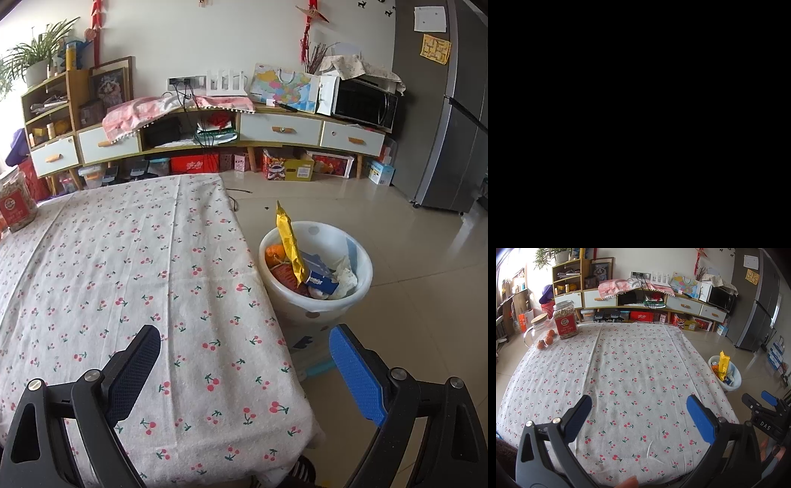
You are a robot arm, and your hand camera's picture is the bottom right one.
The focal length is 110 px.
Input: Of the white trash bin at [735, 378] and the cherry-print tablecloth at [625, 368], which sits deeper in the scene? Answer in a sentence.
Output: In this photo, of the white trash bin at [735, 378] and the cherry-print tablecloth at [625, 368], the more distant one is the white trash bin.
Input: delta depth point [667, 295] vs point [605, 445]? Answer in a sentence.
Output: Along the optical axis, point [667, 295] is offset behind point [605, 445] by 879 millimetres.
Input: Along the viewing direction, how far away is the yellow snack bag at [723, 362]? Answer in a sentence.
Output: From the look of it, the yellow snack bag at [723, 362] is 330 millimetres from the camera.
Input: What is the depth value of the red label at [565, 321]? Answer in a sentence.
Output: In camera coordinates, the red label at [565, 321] has a depth of 353 millimetres.
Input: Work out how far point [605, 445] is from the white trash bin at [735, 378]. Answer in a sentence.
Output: The distance of point [605, 445] from the white trash bin at [735, 378] is about 559 millimetres.
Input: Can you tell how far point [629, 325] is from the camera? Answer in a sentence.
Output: Along the camera's viewing axis, point [629, 325] is 510 millimetres out.
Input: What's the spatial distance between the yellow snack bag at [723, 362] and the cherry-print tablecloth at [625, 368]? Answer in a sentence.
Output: The yellow snack bag at [723, 362] and the cherry-print tablecloth at [625, 368] are 347 millimetres apart.
